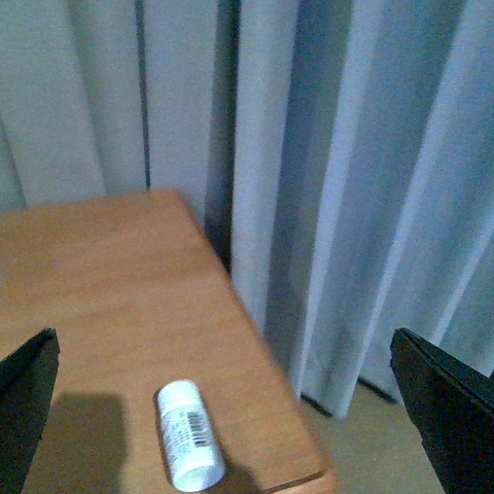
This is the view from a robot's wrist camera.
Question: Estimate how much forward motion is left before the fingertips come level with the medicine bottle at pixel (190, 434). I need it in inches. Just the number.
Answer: 3.0

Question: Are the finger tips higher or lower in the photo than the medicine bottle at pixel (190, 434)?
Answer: higher

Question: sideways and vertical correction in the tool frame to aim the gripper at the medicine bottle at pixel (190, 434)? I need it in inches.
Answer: 0.3 left, 5.5 down

